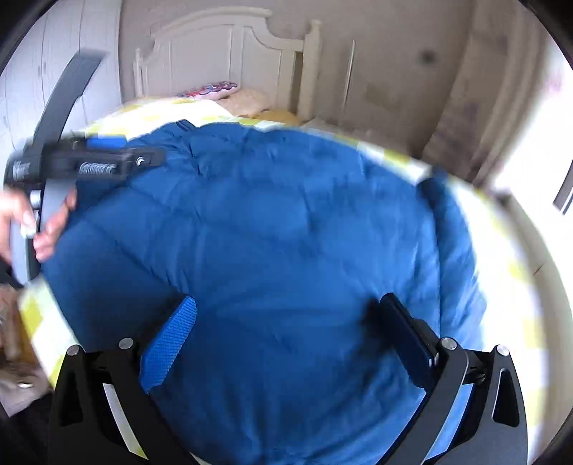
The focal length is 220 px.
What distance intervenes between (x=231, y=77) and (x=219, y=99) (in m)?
0.31

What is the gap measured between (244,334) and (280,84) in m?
1.26

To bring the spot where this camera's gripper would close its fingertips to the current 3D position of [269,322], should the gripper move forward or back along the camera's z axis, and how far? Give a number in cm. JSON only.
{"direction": "back", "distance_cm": 2.2}

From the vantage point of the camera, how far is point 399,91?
831 mm

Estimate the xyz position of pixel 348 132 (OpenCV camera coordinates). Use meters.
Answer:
(0.296, -0.506, 0.956)

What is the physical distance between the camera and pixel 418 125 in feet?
2.96

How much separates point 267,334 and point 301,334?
1.7cm

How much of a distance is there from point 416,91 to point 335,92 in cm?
43.4

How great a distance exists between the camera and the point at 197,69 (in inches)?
41.70

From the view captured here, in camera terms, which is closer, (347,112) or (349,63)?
(349,63)

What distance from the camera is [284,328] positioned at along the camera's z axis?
0.347 ft

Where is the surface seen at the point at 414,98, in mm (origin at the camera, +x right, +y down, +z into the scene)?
(641, -705, 820)

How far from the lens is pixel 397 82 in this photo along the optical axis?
0.80 meters

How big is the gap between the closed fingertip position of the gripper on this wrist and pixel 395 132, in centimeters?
119.1

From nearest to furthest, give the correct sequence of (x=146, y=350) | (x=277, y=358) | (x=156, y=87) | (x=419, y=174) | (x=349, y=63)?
(x=146, y=350) → (x=277, y=358) → (x=419, y=174) → (x=349, y=63) → (x=156, y=87)

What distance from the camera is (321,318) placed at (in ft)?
0.36

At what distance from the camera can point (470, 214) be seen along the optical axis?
29.9 centimetres

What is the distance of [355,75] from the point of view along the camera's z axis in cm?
86.6

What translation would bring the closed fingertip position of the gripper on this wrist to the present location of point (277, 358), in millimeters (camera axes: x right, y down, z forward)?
(-7, 24, -31)

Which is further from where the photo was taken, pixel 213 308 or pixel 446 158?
pixel 446 158

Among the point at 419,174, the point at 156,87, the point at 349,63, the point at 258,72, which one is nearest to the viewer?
the point at 419,174

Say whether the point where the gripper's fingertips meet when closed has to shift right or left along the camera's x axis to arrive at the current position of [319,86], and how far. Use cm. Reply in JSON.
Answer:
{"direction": "right", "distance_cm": 17.0}

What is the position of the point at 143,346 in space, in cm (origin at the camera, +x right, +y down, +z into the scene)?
(-5.5, 4.1, 6.3)

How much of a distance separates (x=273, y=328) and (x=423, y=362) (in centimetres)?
7.3

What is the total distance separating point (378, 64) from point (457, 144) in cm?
56.7

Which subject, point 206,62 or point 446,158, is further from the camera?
point 206,62

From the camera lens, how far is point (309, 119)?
108.5 cm
